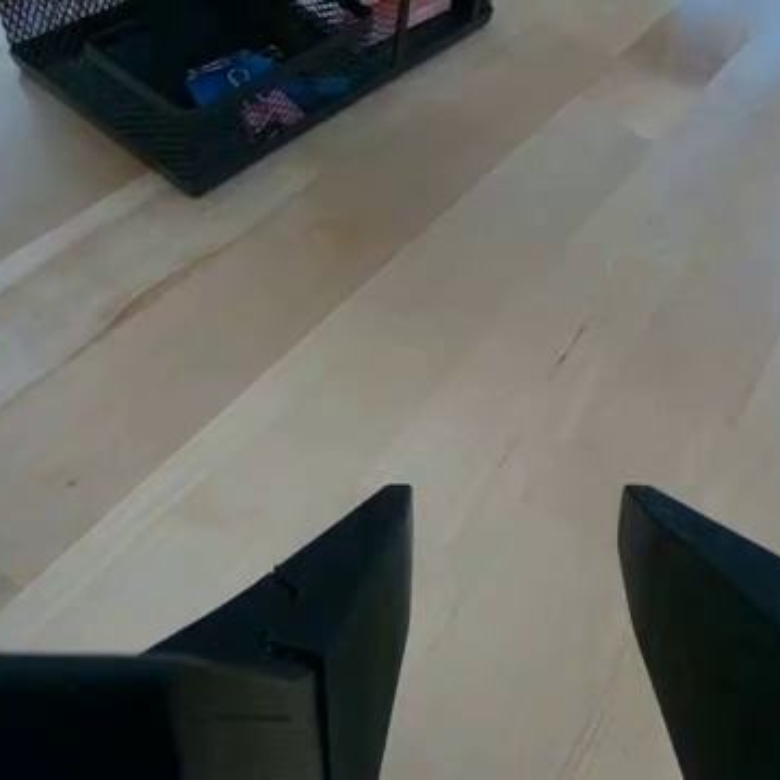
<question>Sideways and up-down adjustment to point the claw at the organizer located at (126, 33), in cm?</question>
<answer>13.7 left, 9.9 up</answer>
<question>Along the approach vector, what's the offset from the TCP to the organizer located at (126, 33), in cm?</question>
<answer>22.3</answer>
